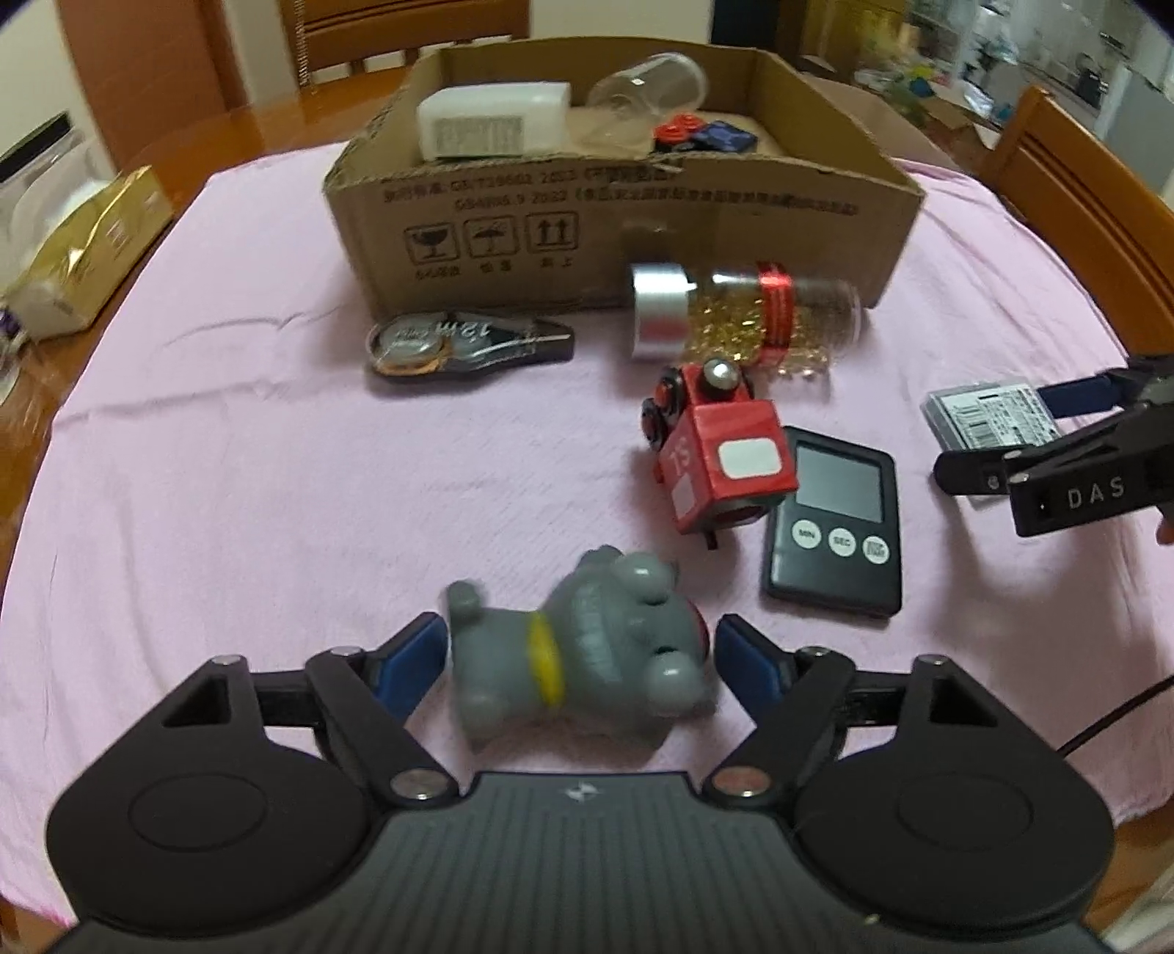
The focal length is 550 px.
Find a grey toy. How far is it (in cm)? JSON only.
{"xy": [613, 650], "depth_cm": 12.1}
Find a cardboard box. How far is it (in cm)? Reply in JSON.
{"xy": [552, 230], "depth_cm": 19.4}
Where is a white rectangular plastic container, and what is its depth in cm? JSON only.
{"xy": [483, 120], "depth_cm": 24.3}
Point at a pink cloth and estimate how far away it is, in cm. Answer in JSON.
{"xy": [234, 492], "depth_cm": 18.6}
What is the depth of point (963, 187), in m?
0.335
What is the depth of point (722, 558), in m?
0.176
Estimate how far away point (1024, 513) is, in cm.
12.4
